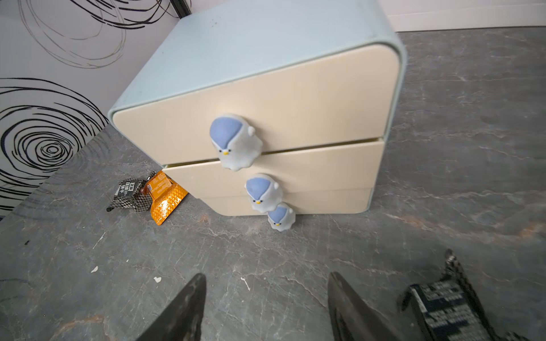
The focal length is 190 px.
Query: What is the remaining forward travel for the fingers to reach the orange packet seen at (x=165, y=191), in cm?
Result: About 17.9 cm
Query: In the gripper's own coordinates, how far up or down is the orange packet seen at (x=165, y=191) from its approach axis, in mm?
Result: Down by 67 mm
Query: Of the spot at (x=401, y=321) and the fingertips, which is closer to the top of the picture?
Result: The fingertips
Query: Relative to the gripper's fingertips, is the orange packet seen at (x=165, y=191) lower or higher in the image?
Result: Higher
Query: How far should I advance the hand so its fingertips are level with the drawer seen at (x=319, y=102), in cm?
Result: About 4.0 cm
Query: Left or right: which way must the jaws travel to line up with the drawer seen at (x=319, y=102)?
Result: Right
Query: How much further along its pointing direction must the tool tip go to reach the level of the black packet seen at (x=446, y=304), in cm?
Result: About 1.9 cm
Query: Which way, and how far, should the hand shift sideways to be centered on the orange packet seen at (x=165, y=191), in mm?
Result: Left by 154 mm
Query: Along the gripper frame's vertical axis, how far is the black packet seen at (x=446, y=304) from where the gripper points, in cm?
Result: Down by 5.1 cm
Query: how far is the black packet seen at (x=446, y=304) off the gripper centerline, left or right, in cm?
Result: Right by 12.5 cm
